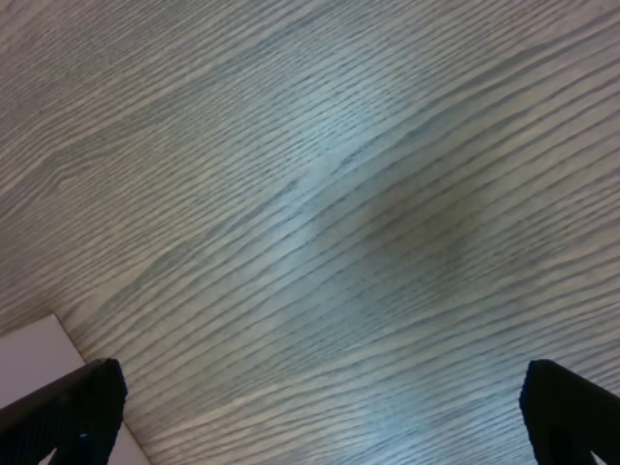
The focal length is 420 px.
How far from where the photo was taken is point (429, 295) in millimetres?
277

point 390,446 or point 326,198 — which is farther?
point 390,446

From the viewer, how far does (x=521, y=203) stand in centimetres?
25.9

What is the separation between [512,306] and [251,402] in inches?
7.69

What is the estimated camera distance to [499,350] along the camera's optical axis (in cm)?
27.6

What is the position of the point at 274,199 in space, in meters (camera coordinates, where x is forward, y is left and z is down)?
(0.283, 0.024, -0.022)

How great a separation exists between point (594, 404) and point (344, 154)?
8.60 inches

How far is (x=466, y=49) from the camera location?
25.0 centimetres

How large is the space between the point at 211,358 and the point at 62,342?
11.5 cm

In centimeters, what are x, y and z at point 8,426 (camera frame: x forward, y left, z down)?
(6.5, 4.6, 3.0)

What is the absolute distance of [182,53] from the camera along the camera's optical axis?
0.28 meters

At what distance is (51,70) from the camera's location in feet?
0.96

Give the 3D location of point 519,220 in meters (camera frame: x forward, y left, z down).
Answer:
(0.261, -0.132, -0.008)

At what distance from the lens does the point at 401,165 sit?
26.7cm

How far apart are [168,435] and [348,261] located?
0.20 m

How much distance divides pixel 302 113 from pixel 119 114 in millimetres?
128

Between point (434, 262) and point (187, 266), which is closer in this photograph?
point (434, 262)

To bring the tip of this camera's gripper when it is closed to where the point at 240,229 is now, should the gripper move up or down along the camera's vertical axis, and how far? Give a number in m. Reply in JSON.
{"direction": "up", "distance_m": 0.037}

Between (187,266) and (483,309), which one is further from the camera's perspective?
(187,266)

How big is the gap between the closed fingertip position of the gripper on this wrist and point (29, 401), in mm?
55

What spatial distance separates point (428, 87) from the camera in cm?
25.7

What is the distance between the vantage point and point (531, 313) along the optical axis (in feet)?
0.88

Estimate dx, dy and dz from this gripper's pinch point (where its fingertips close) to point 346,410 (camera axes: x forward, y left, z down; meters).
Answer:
(0.205, -0.025, 0.093)

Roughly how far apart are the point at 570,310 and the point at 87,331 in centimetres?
34.3

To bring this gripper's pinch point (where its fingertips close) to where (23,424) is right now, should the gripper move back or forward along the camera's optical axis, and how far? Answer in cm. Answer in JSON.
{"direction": "back", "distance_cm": 2.8}
